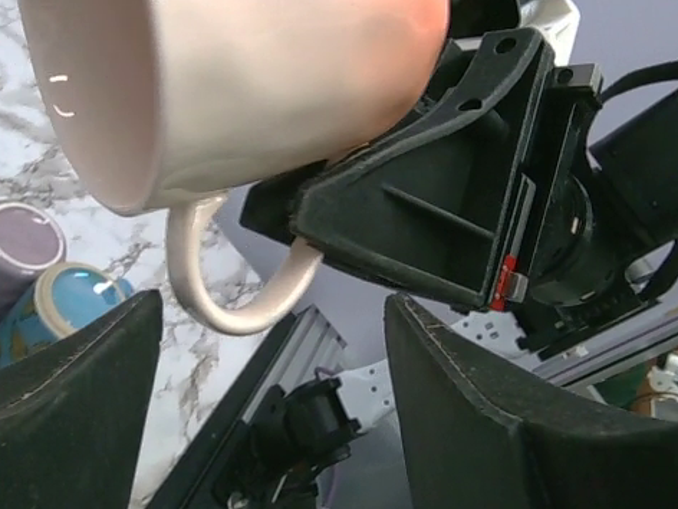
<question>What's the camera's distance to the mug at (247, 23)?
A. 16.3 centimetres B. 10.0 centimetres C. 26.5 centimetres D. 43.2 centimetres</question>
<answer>B.</answer>
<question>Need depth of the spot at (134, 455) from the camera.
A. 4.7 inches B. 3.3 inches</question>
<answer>A.</answer>
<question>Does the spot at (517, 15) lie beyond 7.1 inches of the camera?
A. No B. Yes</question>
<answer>B.</answer>
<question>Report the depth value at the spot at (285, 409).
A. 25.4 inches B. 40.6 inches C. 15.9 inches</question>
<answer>A.</answer>
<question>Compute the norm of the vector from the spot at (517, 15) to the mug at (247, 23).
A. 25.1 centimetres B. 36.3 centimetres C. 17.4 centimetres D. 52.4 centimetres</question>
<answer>C.</answer>
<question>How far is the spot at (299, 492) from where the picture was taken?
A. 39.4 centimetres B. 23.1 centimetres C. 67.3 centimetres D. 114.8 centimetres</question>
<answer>C.</answer>
